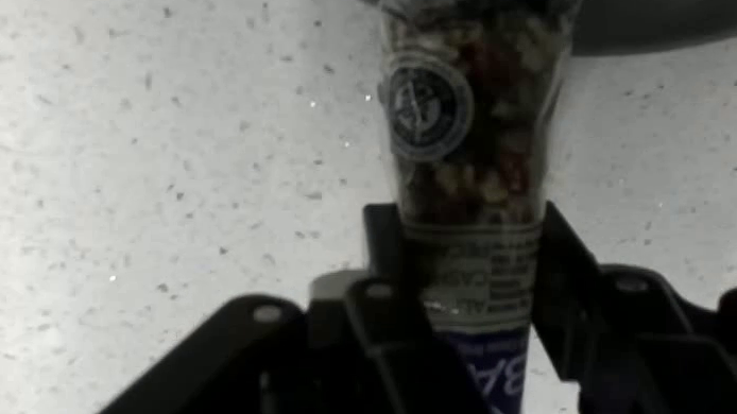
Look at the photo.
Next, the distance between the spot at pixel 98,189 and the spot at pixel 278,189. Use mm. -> About 49 mm apart.
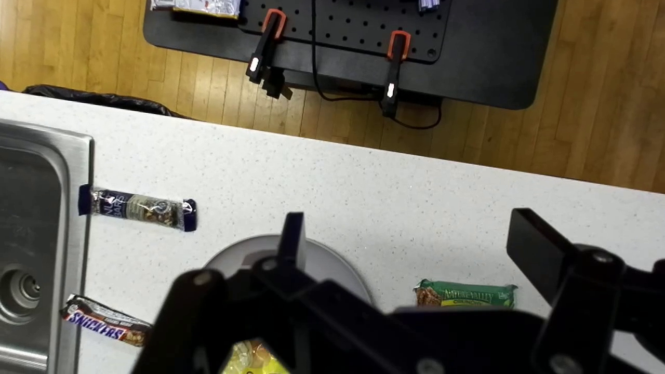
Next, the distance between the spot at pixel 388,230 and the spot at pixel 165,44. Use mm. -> About 440 mm apart.
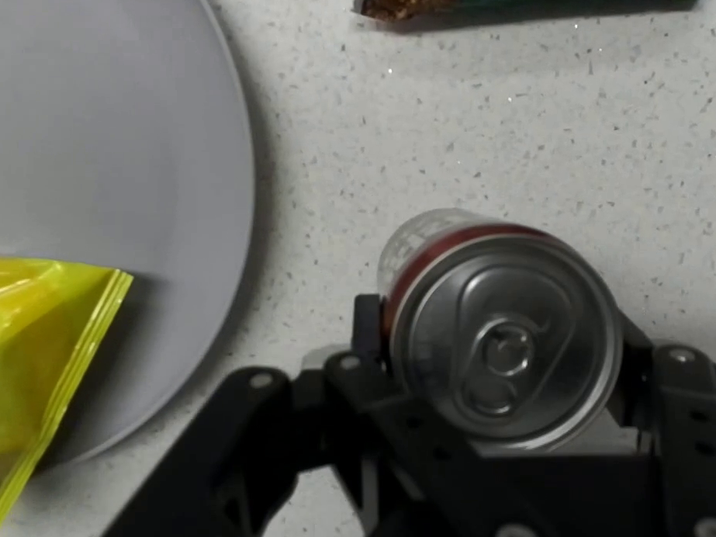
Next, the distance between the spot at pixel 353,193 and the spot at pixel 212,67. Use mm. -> About 72 mm apart.
